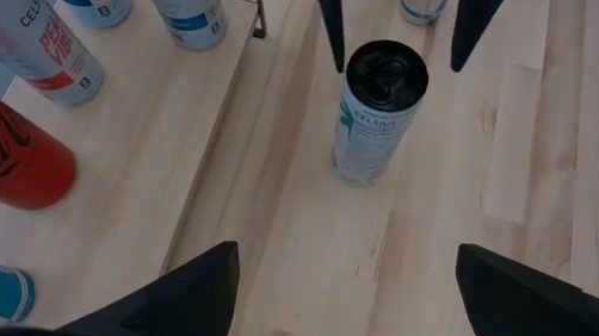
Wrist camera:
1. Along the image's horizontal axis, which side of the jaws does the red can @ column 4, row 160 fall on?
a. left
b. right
a
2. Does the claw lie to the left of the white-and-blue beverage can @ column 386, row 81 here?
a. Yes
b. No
a
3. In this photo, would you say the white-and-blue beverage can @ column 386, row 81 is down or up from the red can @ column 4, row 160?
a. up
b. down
a
